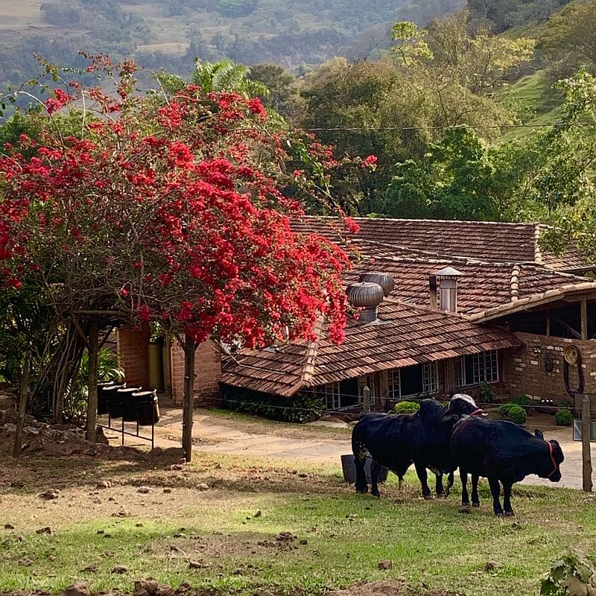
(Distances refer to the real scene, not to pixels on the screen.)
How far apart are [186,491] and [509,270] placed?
18283 mm

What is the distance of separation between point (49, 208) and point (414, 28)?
208ft

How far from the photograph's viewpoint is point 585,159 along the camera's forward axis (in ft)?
69.7

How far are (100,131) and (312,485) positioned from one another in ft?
21.5

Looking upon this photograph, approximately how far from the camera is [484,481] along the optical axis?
15945 millimetres

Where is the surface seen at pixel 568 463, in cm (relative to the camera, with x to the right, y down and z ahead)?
(527, 323, 2041)

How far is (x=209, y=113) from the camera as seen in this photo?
16.3 meters

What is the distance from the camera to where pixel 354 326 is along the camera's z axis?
2755 centimetres

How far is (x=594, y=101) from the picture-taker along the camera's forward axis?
2089cm

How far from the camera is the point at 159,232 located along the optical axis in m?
15.1

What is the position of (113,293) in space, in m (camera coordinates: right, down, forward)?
(-2.77, -0.07, 15.70)

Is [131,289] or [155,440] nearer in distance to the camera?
[131,289]

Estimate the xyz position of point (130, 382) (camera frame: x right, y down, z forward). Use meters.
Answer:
(-4.27, 2.16, 26.75)

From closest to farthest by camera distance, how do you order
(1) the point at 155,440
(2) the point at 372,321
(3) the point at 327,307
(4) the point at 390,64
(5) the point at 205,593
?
1. (5) the point at 205,593
2. (3) the point at 327,307
3. (1) the point at 155,440
4. (2) the point at 372,321
5. (4) the point at 390,64

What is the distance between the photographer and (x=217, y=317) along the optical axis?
48.4ft

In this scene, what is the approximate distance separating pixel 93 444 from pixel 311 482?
12.9ft

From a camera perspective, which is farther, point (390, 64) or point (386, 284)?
point (390, 64)

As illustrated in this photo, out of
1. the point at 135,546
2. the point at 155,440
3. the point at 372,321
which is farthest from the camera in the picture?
the point at 372,321

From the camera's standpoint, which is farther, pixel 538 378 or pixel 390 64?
pixel 390 64

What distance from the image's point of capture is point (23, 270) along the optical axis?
15.8 metres

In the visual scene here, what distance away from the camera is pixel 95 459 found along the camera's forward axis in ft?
54.6

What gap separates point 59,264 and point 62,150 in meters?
1.73

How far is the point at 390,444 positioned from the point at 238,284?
3082 mm
